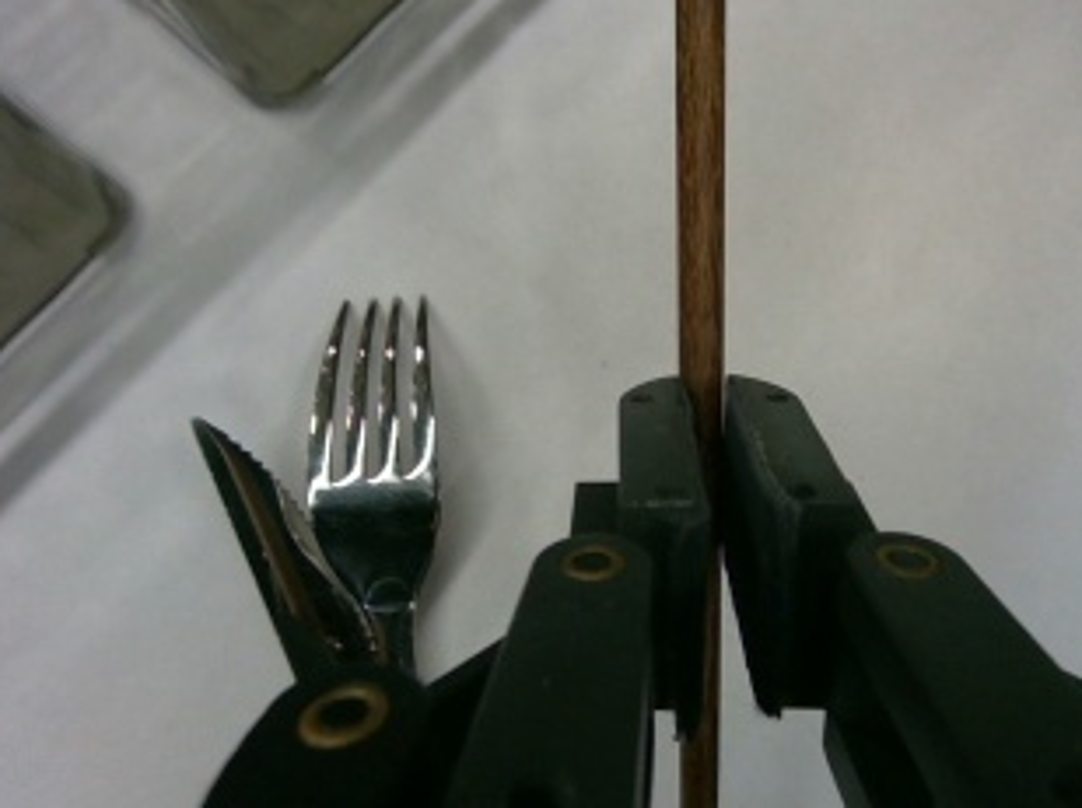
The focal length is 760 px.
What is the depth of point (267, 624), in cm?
15.3
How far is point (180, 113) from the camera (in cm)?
17.0
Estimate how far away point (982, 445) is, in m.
0.170
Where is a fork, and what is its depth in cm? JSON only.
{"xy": [369, 487], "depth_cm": 14.5}
